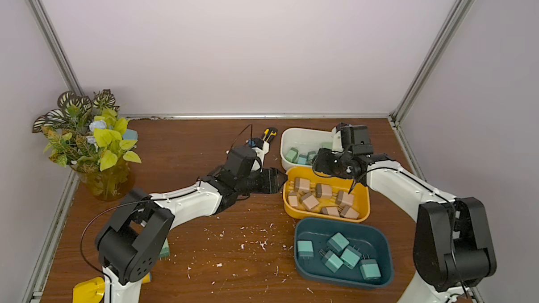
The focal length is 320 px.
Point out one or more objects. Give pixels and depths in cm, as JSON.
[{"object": "teal plug", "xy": [333, 262], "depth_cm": 83.7}, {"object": "artificial plant in amber vase", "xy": [94, 142], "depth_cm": 82.1}]
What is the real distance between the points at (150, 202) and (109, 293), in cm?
18.3
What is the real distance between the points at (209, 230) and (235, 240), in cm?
8.1
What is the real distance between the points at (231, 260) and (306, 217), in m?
0.242
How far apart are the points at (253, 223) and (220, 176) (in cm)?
27.3
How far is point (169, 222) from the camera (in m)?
0.513
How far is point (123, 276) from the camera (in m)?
0.513
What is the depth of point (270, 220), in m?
0.973
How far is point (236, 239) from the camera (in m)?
0.926
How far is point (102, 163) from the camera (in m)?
0.813
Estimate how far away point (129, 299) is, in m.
0.590
